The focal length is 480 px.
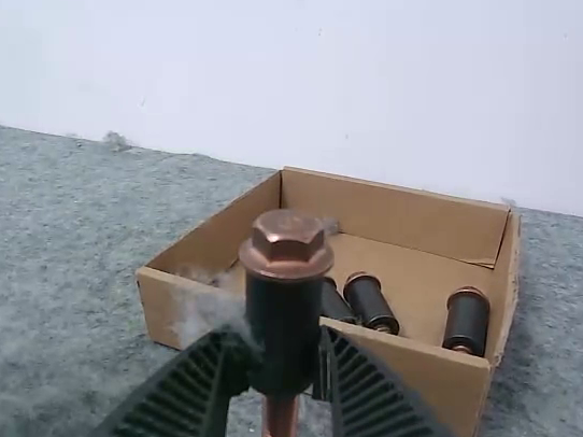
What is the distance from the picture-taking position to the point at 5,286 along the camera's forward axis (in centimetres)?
29.0

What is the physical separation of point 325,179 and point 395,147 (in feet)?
0.408

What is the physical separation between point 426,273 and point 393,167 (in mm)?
158

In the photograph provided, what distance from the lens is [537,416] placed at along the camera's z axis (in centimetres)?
19.7

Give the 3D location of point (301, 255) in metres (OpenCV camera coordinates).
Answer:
(0.002, 0.008, 0.104)

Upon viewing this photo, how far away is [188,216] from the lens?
0.379 metres

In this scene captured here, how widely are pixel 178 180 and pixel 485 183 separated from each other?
0.885ft

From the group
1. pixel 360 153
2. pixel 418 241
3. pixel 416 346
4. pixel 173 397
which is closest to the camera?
pixel 173 397

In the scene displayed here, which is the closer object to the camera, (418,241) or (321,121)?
(418,241)

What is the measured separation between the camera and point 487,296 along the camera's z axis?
0.885 feet

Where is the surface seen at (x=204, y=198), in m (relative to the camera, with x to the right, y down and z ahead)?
(-0.073, -0.017, 0.412)

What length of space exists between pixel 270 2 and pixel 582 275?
12.48 inches

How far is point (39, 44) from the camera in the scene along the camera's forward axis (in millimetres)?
536

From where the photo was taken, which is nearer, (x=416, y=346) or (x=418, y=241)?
(x=416, y=346)

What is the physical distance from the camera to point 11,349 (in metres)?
0.241

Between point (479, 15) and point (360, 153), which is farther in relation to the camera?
point (360, 153)

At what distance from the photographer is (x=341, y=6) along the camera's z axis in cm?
39.4

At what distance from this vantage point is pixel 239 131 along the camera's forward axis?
1.571 ft

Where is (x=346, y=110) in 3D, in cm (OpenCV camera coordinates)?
(4.9, -9.5, 42.6)

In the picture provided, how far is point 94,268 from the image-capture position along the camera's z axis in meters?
0.311

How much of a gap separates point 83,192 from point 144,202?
0.202 feet

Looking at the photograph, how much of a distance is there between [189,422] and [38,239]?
300mm

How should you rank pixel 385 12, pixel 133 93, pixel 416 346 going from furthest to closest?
pixel 133 93 > pixel 385 12 > pixel 416 346
